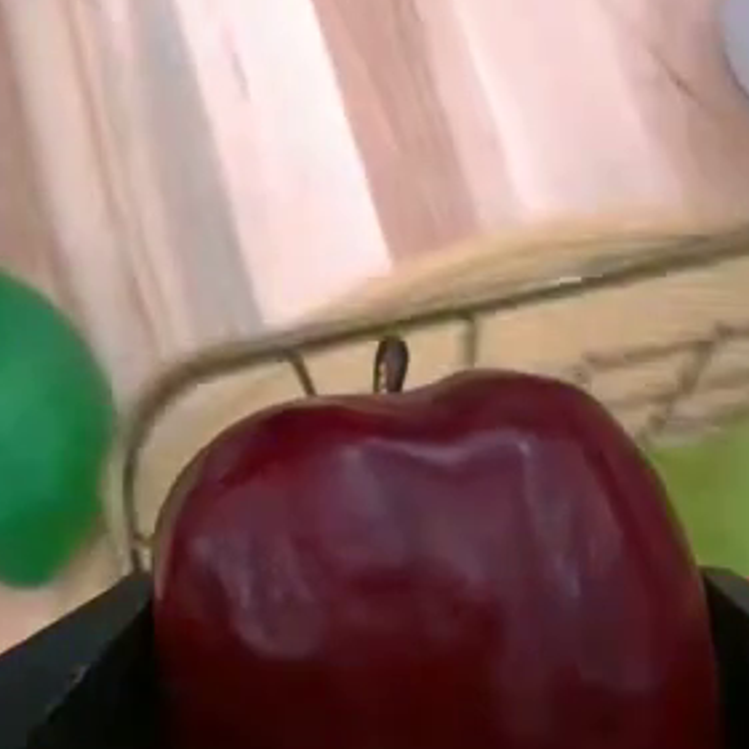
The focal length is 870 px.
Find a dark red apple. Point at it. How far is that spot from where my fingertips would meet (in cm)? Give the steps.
Where the fingertips would meet: pixel (413, 610), depth ≈ 10.9 cm
Dark red apple: pixel (441, 662), depth ≈ 7.7 cm
Forward = object depth − fingertip depth = 7.7 − 10.9 = -3.2 cm
Right of the fingertips ≈ -0.1 cm
Down from the fingertips ≈ -0.1 cm
Straight-line distance = √(forward² + right² + down²) = √((-3.2)² + (-0.1)² + (-0.1)²) = 3.2 cm
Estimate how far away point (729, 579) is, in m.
0.10
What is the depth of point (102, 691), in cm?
8.2
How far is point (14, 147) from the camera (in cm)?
28.5
